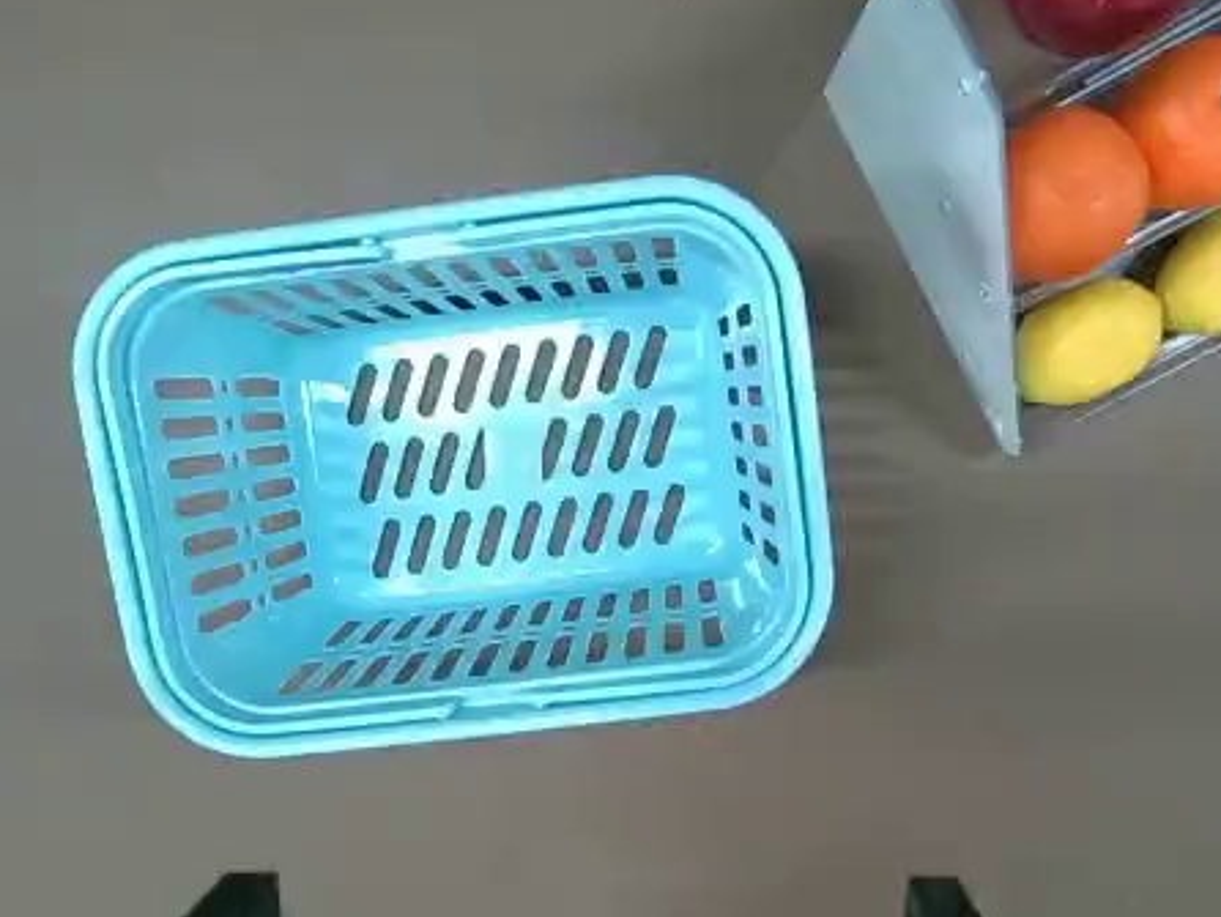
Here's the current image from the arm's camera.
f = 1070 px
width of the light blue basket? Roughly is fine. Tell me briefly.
It measures about 318 mm.

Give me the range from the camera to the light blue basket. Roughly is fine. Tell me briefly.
Approximately 644 mm.

